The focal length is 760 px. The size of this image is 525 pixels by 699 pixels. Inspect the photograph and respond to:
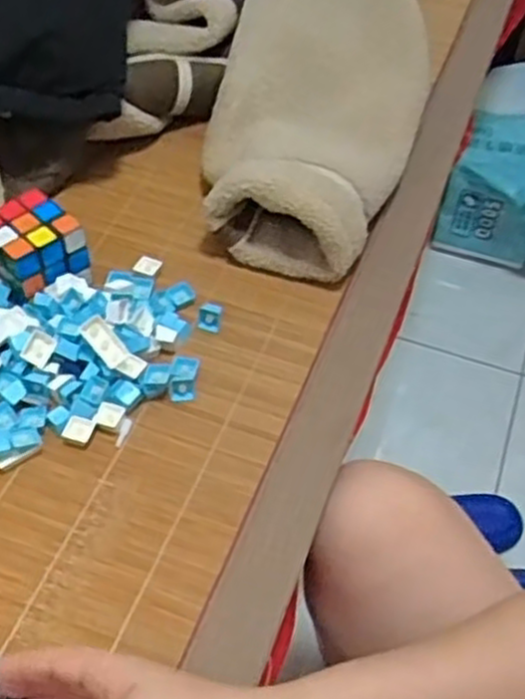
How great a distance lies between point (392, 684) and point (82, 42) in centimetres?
54.7

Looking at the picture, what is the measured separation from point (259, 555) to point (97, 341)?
0.193 metres

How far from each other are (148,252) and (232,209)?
84 millimetres

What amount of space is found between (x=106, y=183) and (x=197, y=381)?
24.0cm

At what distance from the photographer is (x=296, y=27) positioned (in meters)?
0.751

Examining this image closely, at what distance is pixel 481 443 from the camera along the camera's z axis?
3.769ft

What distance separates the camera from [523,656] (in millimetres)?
365

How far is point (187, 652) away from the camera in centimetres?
43.6

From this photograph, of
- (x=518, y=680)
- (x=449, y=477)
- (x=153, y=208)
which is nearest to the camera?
(x=518, y=680)

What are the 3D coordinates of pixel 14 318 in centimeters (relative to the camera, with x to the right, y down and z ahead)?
(-18.3, -2.2, 56.9)

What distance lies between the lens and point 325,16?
75.9cm

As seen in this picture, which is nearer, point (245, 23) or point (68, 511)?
point (68, 511)

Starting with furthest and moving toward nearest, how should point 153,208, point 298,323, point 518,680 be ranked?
point 153,208
point 298,323
point 518,680

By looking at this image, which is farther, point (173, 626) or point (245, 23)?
point (245, 23)

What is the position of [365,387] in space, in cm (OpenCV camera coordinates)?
(7.8, 3.0, 58.0)

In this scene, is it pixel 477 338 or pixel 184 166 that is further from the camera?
pixel 477 338

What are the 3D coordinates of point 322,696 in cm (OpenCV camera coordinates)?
(2.7, 16.0, 33.7)

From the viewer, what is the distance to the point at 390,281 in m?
0.642

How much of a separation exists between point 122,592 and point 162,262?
0.936 feet

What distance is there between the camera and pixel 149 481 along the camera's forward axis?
1.666 feet

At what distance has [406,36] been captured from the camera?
787mm

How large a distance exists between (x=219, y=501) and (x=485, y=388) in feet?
2.565

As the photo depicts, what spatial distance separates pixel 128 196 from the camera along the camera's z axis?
0.697m
